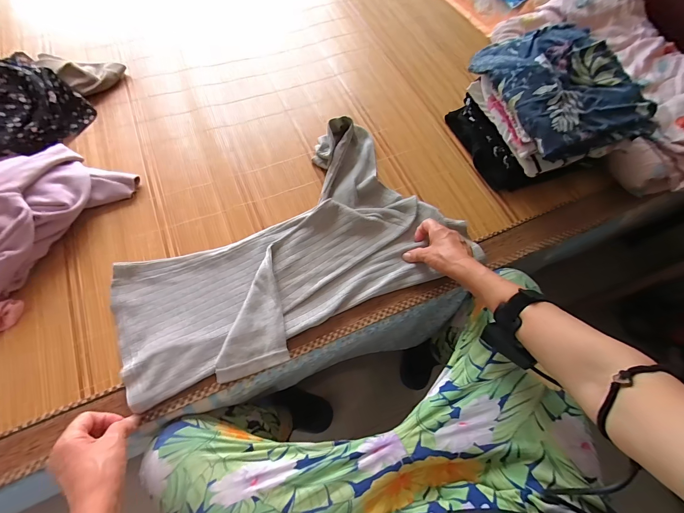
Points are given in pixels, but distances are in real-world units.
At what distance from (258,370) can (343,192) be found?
13.60 inches

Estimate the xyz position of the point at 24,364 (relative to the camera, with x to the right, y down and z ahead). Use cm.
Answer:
(-47.2, 16.1, 47.1)

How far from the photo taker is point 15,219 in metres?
0.48

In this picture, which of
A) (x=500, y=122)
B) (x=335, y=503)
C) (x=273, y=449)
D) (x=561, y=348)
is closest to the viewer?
(x=561, y=348)

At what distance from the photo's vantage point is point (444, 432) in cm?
42.3

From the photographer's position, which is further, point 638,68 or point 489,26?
point 489,26

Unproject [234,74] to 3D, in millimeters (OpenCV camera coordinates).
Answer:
(-253, -429, 748)

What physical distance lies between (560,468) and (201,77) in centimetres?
96.7

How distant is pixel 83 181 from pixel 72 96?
0.25m

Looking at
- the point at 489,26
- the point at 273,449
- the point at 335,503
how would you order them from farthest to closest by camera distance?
the point at 489,26 > the point at 273,449 > the point at 335,503

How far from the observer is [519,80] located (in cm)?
53.1

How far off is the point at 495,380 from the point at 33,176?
0.78 m

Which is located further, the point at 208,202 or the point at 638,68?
the point at 638,68

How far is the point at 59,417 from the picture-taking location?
438 mm

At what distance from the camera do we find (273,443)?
1.457ft

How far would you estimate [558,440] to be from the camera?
0.41 m

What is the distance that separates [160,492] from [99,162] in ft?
1.92

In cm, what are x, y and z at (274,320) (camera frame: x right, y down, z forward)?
(-10.6, 10.1, 50.0)

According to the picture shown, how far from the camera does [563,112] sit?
1.674 feet

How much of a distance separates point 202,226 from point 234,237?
6.1 cm

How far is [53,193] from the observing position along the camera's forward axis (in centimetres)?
52.1

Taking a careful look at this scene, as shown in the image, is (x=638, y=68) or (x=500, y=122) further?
(x=638, y=68)

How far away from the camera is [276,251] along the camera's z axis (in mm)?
553
